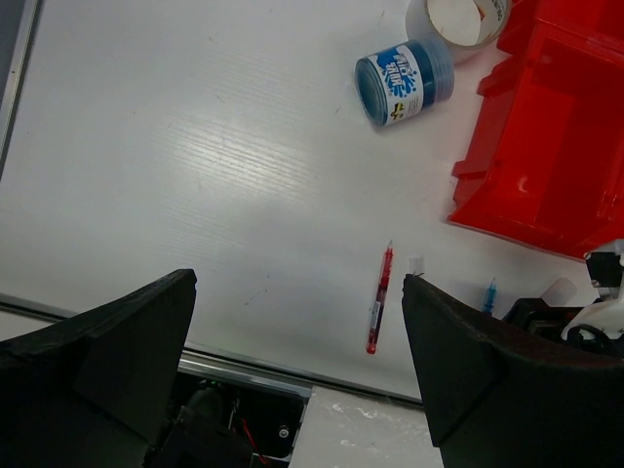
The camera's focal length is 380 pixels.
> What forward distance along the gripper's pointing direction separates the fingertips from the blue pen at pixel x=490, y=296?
~138mm
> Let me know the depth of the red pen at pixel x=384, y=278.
~408mm
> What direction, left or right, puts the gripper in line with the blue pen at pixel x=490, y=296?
right
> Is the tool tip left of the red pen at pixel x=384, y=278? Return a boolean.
true
